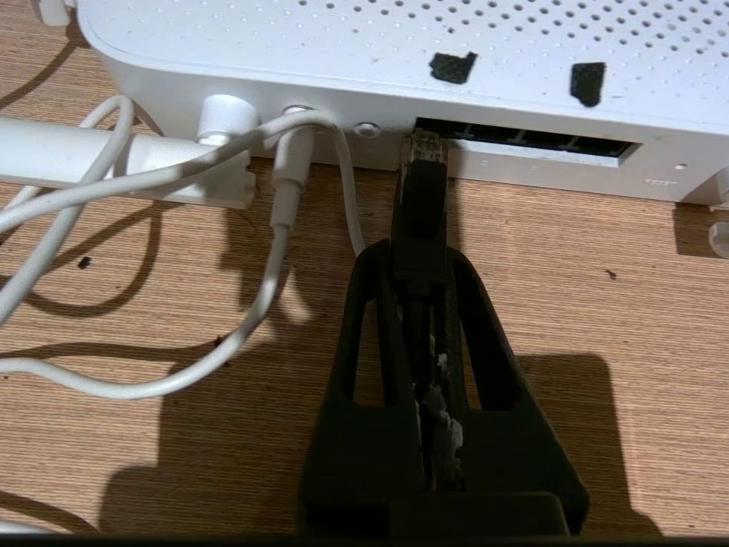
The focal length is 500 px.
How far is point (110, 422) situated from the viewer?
4.59 inches

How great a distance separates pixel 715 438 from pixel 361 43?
0.13 metres

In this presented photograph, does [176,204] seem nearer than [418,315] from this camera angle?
No

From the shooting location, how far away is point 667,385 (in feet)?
0.42

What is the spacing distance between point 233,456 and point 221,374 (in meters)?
0.02

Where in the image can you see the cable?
(420,205)

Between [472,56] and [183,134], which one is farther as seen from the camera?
[183,134]

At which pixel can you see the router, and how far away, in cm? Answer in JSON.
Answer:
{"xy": [490, 68], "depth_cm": 10.9}

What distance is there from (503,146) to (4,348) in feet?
0.44

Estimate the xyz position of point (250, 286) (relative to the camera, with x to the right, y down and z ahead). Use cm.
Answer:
(-3.0, 0.4, 12.9)

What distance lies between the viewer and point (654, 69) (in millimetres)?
111

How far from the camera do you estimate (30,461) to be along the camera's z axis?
0.11 meters

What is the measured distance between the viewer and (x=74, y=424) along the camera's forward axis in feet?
0.38

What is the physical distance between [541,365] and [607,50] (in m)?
0.08

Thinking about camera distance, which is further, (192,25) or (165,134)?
(165,134)

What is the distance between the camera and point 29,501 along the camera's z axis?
0.11 metres

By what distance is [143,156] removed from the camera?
0.11 metres

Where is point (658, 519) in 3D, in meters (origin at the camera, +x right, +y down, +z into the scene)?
(0.071, 0.060, 0.117)

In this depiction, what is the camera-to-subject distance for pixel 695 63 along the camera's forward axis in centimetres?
11.1
